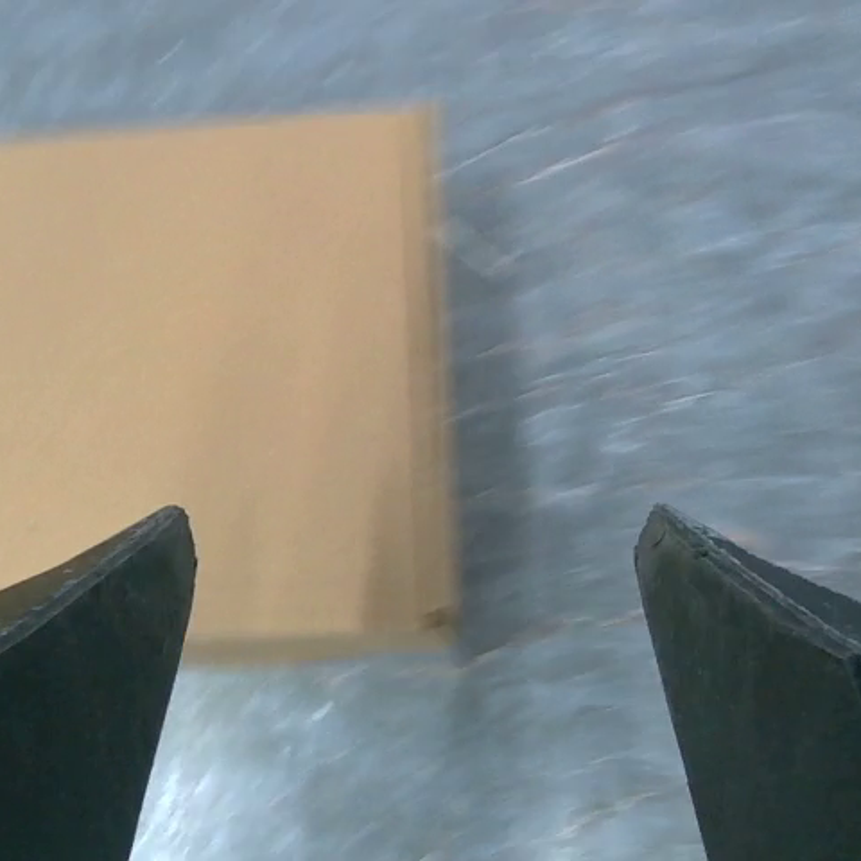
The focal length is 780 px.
- Ignoring left-right and up-down, how far ahead of the fingers along the tool axis is the cardboard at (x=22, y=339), in meters? Format: JSON
- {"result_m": 0.098}
- In this picture, the cardboard is left of the gripper or right? Format: JSON
- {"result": "left"}
